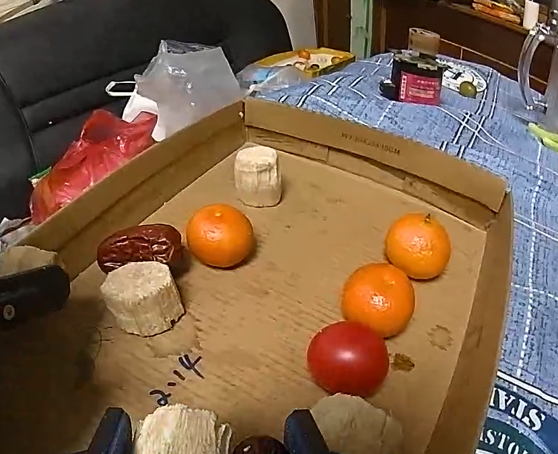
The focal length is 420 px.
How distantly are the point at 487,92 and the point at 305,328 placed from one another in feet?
1.662

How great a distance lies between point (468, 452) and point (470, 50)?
44.82 inches

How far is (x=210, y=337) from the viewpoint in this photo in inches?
6.93

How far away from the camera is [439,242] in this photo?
204 millimetres

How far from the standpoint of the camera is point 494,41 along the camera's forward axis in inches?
35.61

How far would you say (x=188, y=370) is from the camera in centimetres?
16.2

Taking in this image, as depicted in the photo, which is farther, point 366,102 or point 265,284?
point 366,102

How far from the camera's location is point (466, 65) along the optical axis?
60.2cm

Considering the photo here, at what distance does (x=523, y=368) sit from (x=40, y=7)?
1.266 m

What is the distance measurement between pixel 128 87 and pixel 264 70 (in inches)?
13.47

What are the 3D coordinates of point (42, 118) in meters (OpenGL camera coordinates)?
(-0.538, 0.283, -0.846)

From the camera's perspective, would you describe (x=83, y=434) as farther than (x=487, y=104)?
No

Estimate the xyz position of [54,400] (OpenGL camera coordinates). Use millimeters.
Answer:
(-95, -72, -145)

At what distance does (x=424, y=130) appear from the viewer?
36.5 cm

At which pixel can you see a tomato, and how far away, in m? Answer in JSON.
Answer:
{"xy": [347, 359], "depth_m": 0.147}

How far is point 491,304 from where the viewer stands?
7.04 inches

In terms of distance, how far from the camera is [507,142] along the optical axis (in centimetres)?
38.4

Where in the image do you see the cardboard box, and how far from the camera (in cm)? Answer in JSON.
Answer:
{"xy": [346, 143], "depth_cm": 28.8}

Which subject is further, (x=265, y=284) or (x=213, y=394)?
(x=265, y=284)
